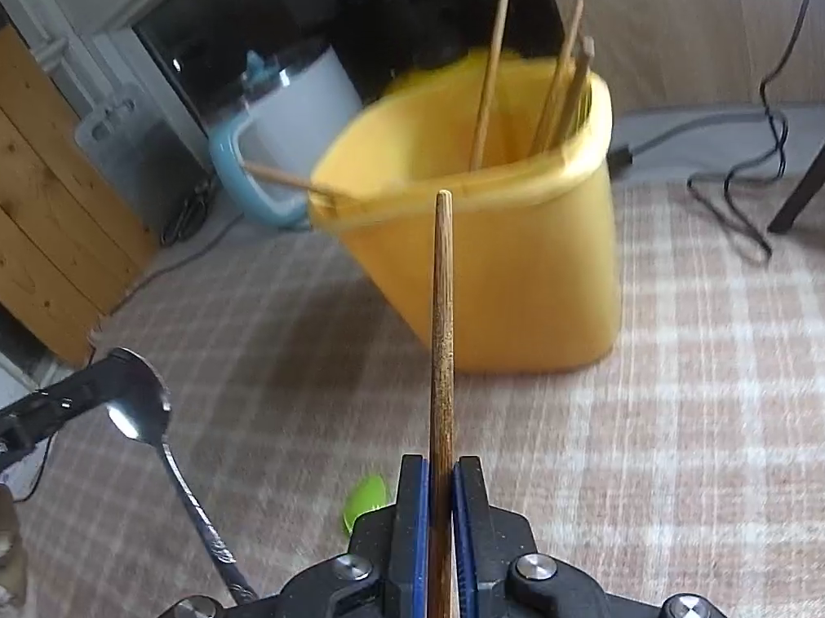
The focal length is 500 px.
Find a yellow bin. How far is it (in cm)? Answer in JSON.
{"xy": [538, 294], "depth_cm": 23.0}
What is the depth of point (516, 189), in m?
0.177
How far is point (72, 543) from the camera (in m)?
0.352
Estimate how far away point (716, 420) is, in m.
0.227
